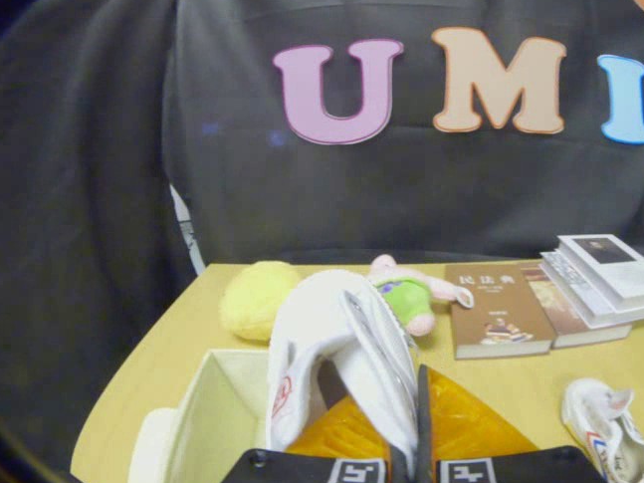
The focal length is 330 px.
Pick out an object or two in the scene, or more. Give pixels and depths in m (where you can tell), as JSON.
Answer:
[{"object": "white shoe", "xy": [339, 353]}, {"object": "plush toy", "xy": [412, 300], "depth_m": 0.488}, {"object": "brown book", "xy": [494, 313], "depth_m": 0.502}, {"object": "open white storage box", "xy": [205, 432], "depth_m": 0.258}, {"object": "white lid", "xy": [148, 462]}]

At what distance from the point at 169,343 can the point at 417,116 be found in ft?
2.688

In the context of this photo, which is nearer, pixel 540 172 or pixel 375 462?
pixel 375 462

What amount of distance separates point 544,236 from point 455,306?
1.585 feet

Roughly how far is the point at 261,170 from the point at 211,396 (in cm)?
69.5

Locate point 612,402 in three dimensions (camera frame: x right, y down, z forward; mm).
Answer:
(337, 240, 233)

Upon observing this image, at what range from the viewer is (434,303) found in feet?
1.978

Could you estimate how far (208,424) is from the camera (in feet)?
0.882

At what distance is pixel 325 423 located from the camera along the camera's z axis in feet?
0.317

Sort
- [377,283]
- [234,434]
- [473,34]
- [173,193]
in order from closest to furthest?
1. [234,434]
2. [377,283]
3. [473,34]
4. [173,193]

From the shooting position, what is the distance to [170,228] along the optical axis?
884 mm

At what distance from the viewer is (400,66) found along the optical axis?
0.674 metres

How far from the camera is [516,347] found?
0.425 meters

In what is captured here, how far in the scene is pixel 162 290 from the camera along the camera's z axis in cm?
84.0

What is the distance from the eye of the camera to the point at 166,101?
790 millimetres

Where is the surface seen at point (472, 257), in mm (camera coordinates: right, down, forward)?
(428, 53, 865)

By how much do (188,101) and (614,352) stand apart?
1.205m

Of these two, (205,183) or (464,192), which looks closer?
(464,192)
